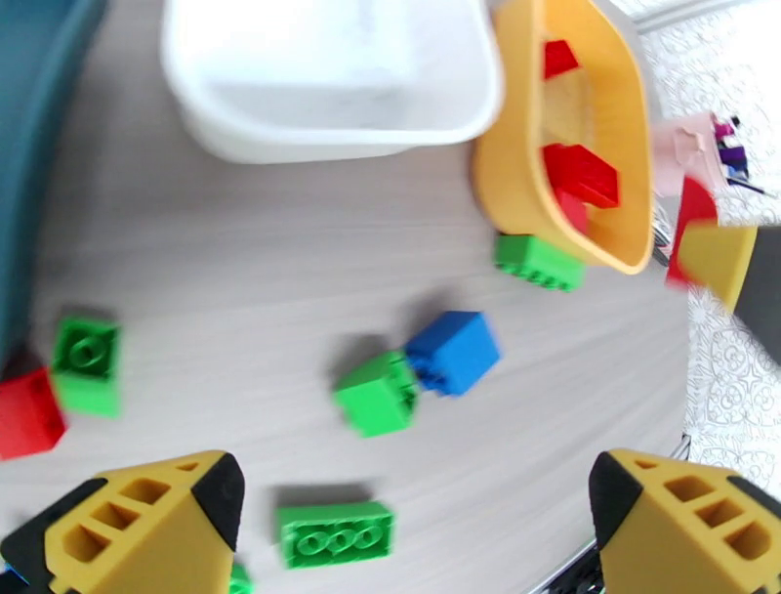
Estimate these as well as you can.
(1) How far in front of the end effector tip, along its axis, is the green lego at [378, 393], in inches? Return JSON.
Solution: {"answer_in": 3.5}
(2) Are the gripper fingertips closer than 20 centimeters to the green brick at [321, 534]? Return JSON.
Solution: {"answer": true}
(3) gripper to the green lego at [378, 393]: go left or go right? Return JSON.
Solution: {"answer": "left"}
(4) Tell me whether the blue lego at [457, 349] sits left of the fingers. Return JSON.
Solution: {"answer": false}
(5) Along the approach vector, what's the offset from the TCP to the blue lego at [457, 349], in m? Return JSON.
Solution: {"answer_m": 0.117}
